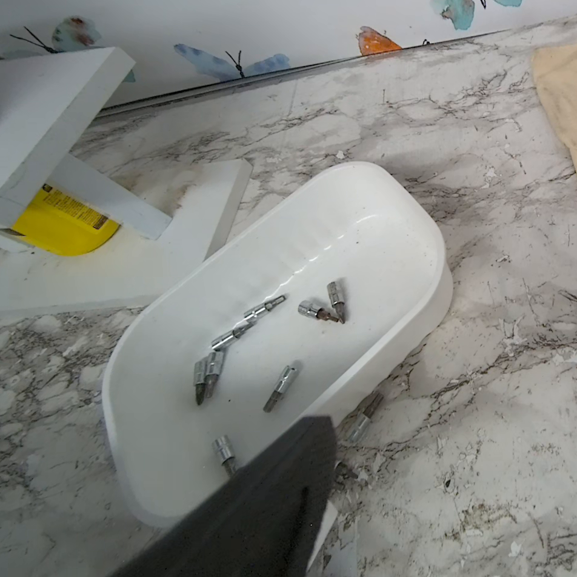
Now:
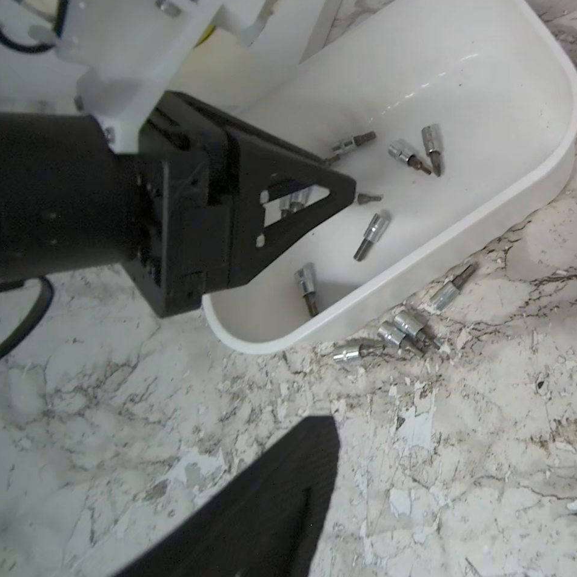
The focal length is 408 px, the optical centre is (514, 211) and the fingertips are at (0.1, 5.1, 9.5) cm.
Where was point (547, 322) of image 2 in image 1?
[448, 427]
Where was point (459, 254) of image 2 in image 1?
[370, 383]
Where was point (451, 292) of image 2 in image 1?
[364, 422]
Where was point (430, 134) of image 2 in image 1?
[334, 288]
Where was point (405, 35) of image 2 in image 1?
[304, 215]
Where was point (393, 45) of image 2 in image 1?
[295, 224]
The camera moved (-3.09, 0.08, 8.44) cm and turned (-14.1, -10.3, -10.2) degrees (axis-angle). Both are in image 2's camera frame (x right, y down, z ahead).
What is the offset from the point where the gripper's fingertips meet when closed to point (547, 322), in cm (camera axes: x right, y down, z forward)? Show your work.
Match in image 1: (448, 427)
Lens distortion: small
Without the rotation = (448, 427) rotated by (14.1, 10.3, 10.2) degrees = (500, 302)
Parallax in x = 500 − 547 = -47 px
Pixels from centre = 500 − 514 = -14 px
Depth = (focal length × move right − pixels from centre × move ahead) / parallax = (408 × (-3.09) − (-14) × 8.44) / (-47) = (-1260.72 − (-118.16)) / (-47) = -1142.56 / (-47) = 24.3 cm
Right of the camera ≈ 2.0 cm
Down from the camera ≈ 6.2 cm
Offset = (right, down, depth) − fingertips = (2.0, 6.2, 24.3) − (0.1, 5.1, 9.5) = (1.9, 1.1, 14.8) cm
Between the fingers? no
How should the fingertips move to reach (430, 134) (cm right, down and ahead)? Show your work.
Match in image 1: (334, 288)
Lens distortion: small, but non-square pixels can throw off triangulation
Depth by eye ≈ 30.5 cm
Right of the camera ≈ -6.3 cm
Down from the camera ≈ -5.4 cm
Offset = (right, down, depth) − fingertips = (-6.3, -5.4, 30.5) − (0.1, 5.1, 9.5) = (-6.4, -10.5, 21.0) cm
Between the fingers? no
